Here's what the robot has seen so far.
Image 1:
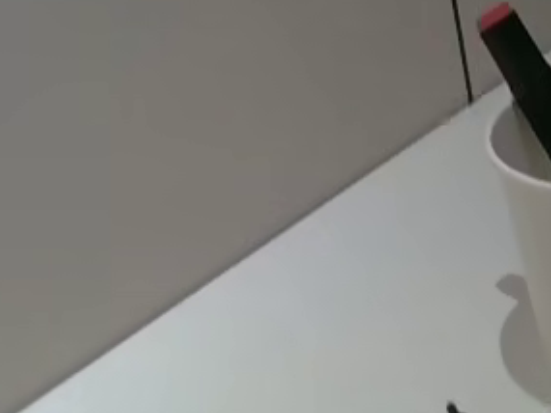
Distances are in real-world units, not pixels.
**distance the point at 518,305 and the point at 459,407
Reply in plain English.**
Just about 66 millimeters.

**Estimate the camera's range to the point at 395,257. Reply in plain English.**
Looks like 409 millimeters.

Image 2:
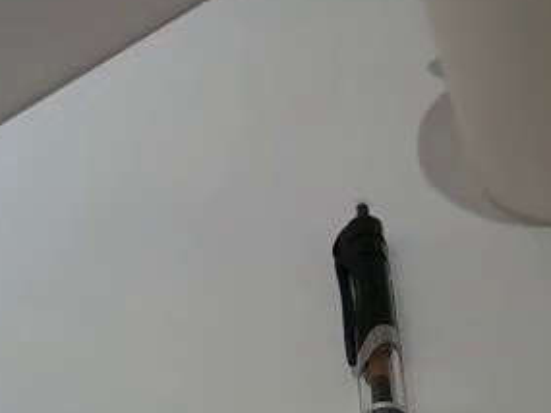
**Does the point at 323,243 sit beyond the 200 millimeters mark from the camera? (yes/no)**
Yes

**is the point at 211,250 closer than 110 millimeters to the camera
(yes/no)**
No

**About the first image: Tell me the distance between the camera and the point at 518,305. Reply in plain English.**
Its depth is about 348 millimeters.

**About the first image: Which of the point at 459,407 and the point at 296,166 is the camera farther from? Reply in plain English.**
The point at 296,166 is farther.

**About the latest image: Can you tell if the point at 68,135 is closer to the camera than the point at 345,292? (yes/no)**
No

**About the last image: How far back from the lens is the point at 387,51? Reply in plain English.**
Somewhere near 316 millimeters.

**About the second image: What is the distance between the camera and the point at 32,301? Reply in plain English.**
Depth: 269 millimeters.

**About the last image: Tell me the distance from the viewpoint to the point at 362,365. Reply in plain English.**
I'd say 192 millimeters.

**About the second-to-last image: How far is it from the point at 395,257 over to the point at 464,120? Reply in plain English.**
Looks like 154 millimeters.

